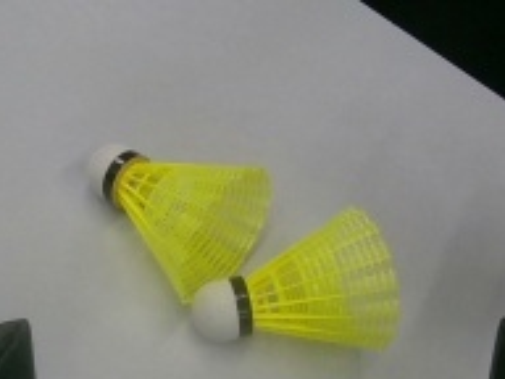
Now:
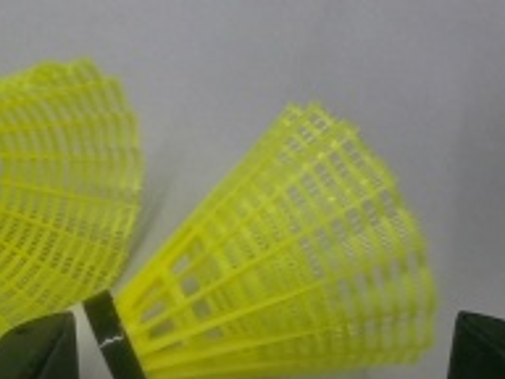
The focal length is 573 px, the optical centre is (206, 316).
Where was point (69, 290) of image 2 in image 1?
[210, 272]
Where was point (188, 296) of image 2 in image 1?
[283, 286]
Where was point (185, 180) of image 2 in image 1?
[280, 226]
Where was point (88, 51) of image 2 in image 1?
[236, 134]
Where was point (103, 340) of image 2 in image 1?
[239, 298]
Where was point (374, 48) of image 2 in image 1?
[412, 167]
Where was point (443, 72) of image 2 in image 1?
[452, 192]
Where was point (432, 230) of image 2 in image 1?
[418, 288]
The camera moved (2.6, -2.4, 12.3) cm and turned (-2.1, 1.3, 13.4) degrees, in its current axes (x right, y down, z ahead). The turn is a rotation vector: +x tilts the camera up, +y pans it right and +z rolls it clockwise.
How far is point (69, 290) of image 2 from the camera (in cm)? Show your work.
In image 1: (210, 272)
Lens distortion: small
Corrected for the turn = (210, 272) rotated by (2.1, -1.3, -13.4) degrees = (184, 253)
Disparity in x = 184 - 69 = 115 px
Pixels from centre = 184 - 206 = -22 px
Depth = (focal length * move right - pixels from centre * move ahead) / disparity = (573 * 2.6 - (-22) * 12.3) / 115 = (1489.8 - (-270.6)) / 115 = 1760.4 / 115 = 15.3 cm
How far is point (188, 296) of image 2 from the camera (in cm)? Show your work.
In image 1: (283, 286)
Lens distortion: small
Corrected for the turn = (283, 286) rotated by (2.1, -1.3, -13.4) degrees = (259, 250)
Disparity in x = 259 - 188 = 71 px
Pixels from centre = 259 - 206 = 53 px
Depth = (focal length * move right - pixels from centre * move ahead) / disparity = (573 * 2.6 - 53 * 12.3) / 71 = (1489.8 - 651.9) / 71 = 837.9 / 71 = 11.8 cm
